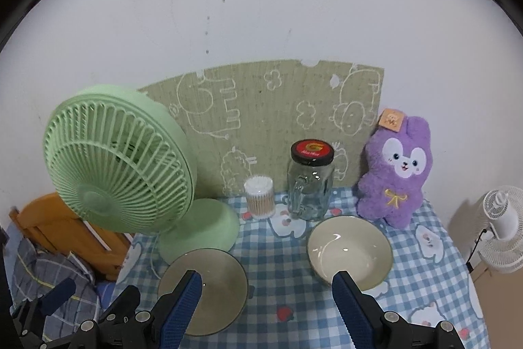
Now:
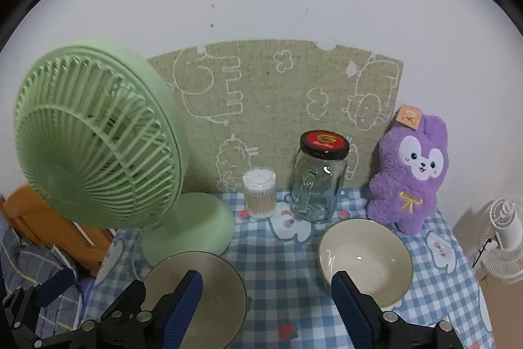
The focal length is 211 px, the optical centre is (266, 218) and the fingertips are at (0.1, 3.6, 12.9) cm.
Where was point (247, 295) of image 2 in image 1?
[249, 284]
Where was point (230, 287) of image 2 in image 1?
[235, 276]
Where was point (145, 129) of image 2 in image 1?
[158, 149]
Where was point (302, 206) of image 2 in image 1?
[295, 207]
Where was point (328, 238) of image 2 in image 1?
[316, 234]
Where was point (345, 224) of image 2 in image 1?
[332, 221]
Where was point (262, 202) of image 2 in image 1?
[262, 205]
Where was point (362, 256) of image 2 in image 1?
[348, 248]
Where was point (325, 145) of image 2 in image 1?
[312, 153]
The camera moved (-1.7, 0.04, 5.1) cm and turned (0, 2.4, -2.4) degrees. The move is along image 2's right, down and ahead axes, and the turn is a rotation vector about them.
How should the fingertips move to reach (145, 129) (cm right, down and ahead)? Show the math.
Match in image 1: (158, 149)
Lens distortion: too large to triangulate
Depth by eye ≈ 11.4 cm
Right of the camera ≈ -8.0 cm
Down from the camera ≈ -5.9 cm
Offset = (right, down, depth) − fingertips = (-8.0, -5.9, 11.4) − (0.1, 3.6, 12.9) = (-8.1, -9.5, -1.5) cm
Between the fingers? no
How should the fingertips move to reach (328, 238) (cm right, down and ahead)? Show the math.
Match in image 1: (316, 234)
Lens distortion: small
Corrected for the turn = (316, 234) rotated by (0, -2.4, 2.4) degrees = (306, 236)
Disparity in x = 306 − 328 = -22 px
Pixels from centre = 306 − 266 = 40 px
Depth = (focal length × move right − pixels from centre × move ahead) / disparity = (211 × (-1.7) − 40 × 5.1) / (-22) = (-358.7 − 204) / (-22) = -562.7 / (-22) = 25.6 cm
Right of the camera ≈ 7.7 cm
Down from the camera ≈ 2.5 cm
Offset = (right, down, depth) − fingertips = (7.7, 2.5, 25.6) − (0.1, 3.6, 12.9) = (7.6, -1.1, 12.7) cm
Between the fingers? no
